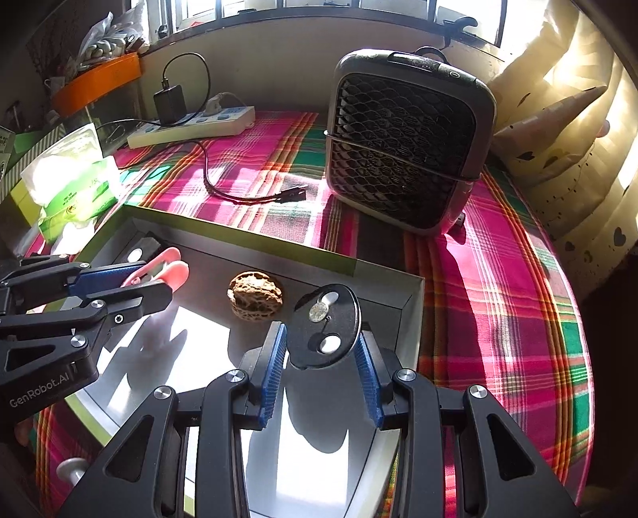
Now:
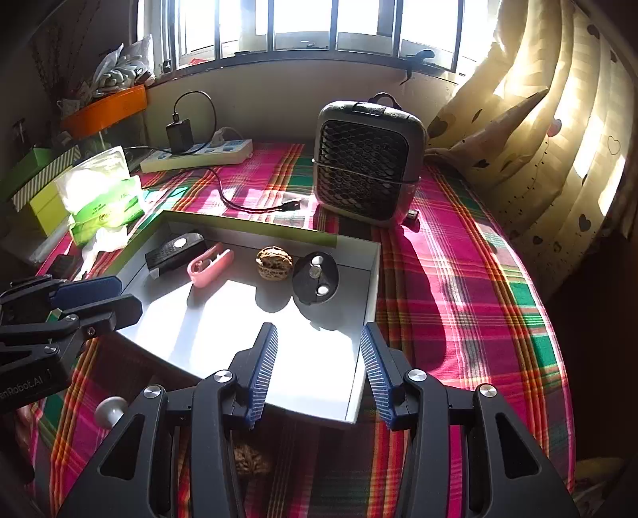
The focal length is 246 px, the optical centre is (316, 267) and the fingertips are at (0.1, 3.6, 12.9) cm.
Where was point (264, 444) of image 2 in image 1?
out of view
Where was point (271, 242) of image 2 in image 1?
[256, 260]
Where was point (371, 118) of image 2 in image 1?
[419, 75]
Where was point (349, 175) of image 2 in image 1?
[378, 158]
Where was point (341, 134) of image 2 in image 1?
[370, 94]
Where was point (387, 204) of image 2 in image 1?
[433, 205]
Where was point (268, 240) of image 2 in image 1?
[252, 255]
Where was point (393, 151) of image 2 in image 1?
[451, 128]
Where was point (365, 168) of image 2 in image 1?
[404, 150]
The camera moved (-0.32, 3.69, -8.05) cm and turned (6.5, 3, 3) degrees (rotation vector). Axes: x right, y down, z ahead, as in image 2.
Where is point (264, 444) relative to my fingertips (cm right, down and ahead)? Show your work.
In image 1: out of view, so can't triangulate
Depth ≈ 12.4 cm
Right of the camera ≈ -3.3 cm
Down from the camera ≈ 11.3 cm
From the fingertips = (right, down, depth) - fingertips = (-3.3, 11.3, 12.4) - (0.1, 3.6, 12.9) = (-3.4, 7.7, -0.5) cm
Would the fingertips close on that exact spot? no
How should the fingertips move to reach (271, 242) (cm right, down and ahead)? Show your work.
In image 1: (256, 260)
Lens distortion: small
Corrected for the turn = (256, 260) rotated by (-6.5, -3, -3) degrees = (242, 292)
Disparity in y = 292 - 242 = 50 px
Pixels from centre = 292 - 267 = 25 px
Depth = (focal length × move down - pixels from centre × move ahead) / disparity = (246 × 3.69 - 25 × (-8.05)) / 50 = (907.74 - (-201.25)) / 50 = 1108.99 / 50 = 22.2 cm
Right of the camera = (x - centre x) × depth / focal length = (271 - 316) × 22.2 / 246 = -4.1 cm
Down from the camera = (y - centre y) × depth / focal length = (242 - 267) × 22.2 / 246 = -2.3 cm
From the fingertips = (right, down, depth) - fingertips = (-4.1, -2.3, 22.2) - (0.1, 3.6, 12.9) = (-4.2, -5.9, 9.3) cm
Would the fingertips close on that exact spot? no
